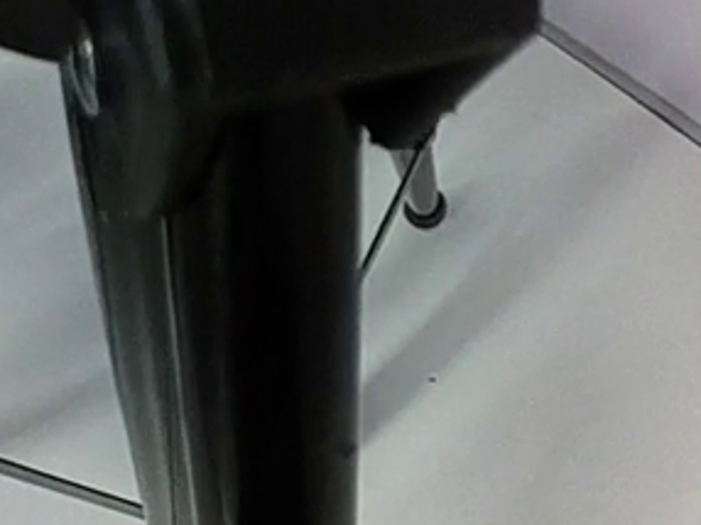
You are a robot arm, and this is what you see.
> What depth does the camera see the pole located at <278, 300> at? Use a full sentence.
Relative to the camera, the pole located at <278, 300> sits at a depth of 0.055 m.
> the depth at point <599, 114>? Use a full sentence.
Point <599, 114> has a depth from the camera of 0.423 m.
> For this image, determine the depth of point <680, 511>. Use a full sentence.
From where the picture was taken, point <680, 511> is about 0.310 m away.
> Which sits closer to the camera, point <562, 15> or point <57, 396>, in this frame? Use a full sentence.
Checking point <562, 15> against point <57, 396>, the one with less depth is point <57, 396>.
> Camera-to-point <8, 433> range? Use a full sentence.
Along the camera's viewing axis, point <8, 433> is 0.309 m out.
